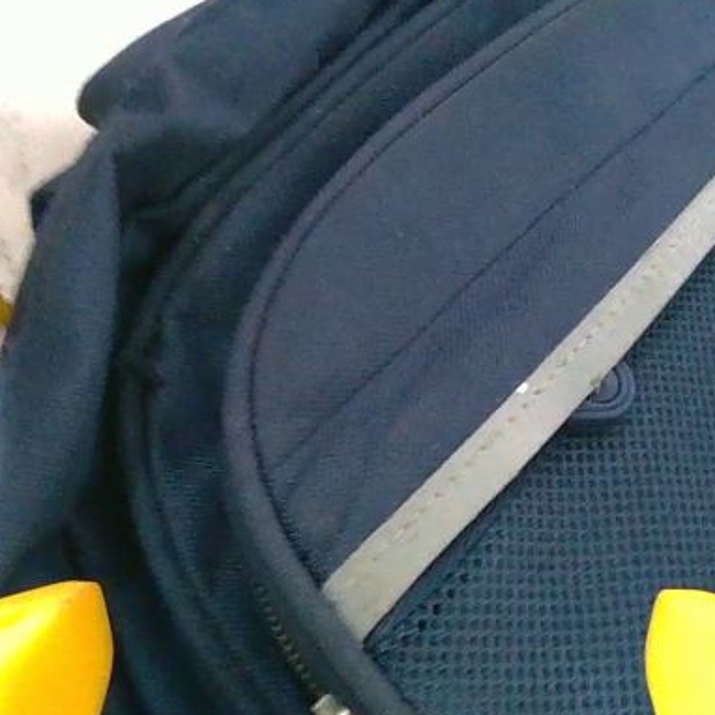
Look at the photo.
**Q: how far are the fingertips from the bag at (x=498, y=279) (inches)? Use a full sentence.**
From the fingertips, the distance to the bag at (x=498, y=279) comes to 2.6 in.

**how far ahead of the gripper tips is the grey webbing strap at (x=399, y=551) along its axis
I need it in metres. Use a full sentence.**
Along the tool axis, the grey webbing strap at (x=399, y=551) sits beyond the tool tip by 0.017 m.

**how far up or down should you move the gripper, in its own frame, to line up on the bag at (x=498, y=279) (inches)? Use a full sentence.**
For the arm to point straight at the bag at (x=498, y=279), its up/down shift in the tool frame is 1.0 in up.

